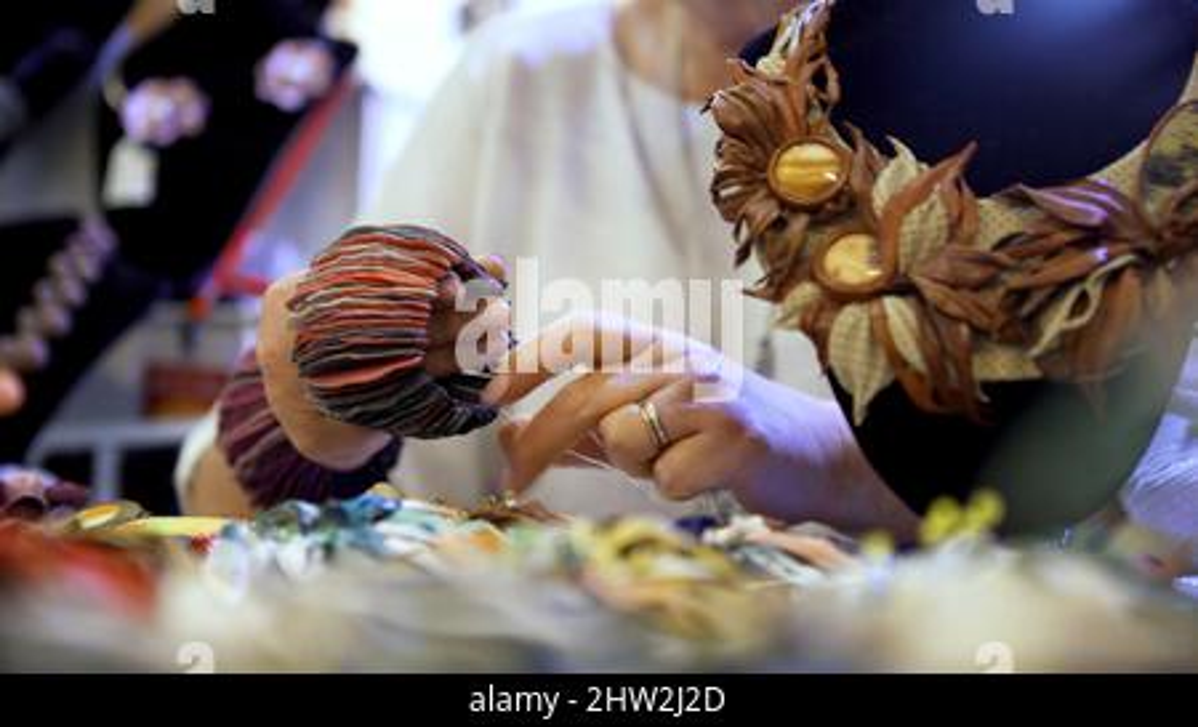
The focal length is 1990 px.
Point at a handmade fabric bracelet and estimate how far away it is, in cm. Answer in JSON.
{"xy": [384, 334], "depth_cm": 75.2}
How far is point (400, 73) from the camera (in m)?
0.921
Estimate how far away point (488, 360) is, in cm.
76.8
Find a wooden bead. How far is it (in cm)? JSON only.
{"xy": [807, 171], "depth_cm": 73.6}
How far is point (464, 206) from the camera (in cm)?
83.8
